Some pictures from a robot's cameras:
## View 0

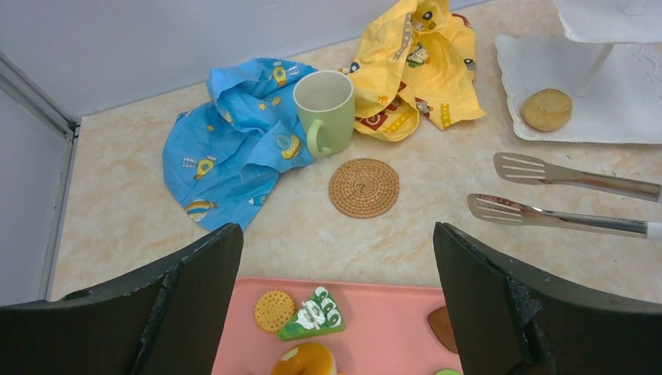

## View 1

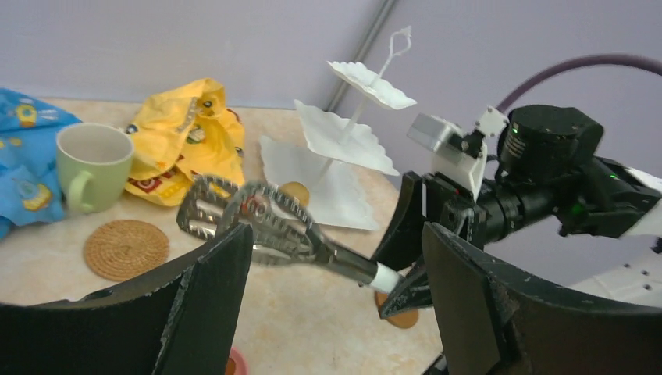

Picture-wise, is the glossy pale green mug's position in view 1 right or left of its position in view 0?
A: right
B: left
B
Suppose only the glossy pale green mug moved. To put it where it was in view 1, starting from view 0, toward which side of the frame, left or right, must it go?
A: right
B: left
B
